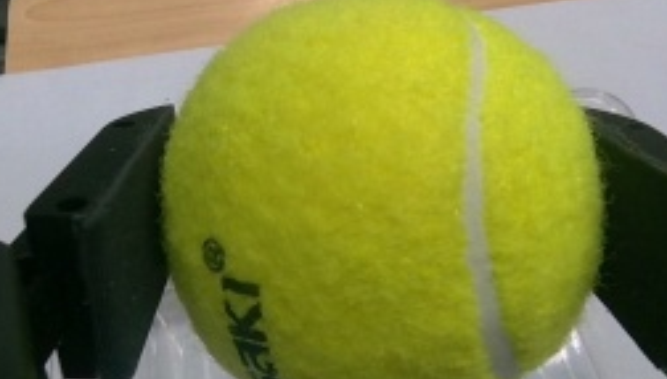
depth reading for the dark printed lettering at (x=260, y=337) ... 80 millimeters
measured depth of the ball at (x=382, y=205) ... 70 millimeters
d(the dark printed lettering at (x=260, y=337), the ball at (x=382, y=205)) ... 27 millimeters
the spot at (x=406, y=56) observed depth ... 74 millimeters
closest to lens, the spot at (x=403, y=64) or the spot at (x=19, y=49) ... The spot at (x=403, y=64)
distance from camera to the spot at (x=321, y=295) ... 74 millimeters
sensor-to-spot at (x=305, y=83) distance ... 74 millimeters
depth at the spot at (x=628, y=194) ... 90 millimeters
